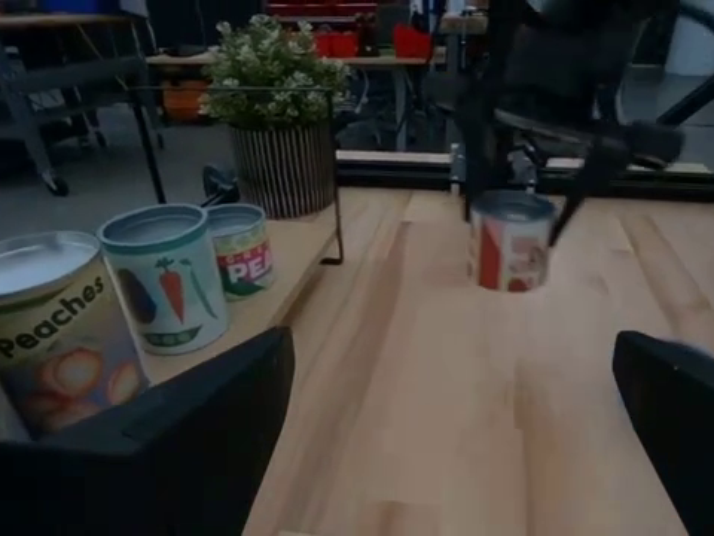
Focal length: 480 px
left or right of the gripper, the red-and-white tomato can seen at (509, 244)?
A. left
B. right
B
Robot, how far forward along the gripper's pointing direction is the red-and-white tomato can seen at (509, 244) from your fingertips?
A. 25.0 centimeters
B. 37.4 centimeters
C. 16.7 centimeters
A
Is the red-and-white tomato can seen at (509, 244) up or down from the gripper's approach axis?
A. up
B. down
B
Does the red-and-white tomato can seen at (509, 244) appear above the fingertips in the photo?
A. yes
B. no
A
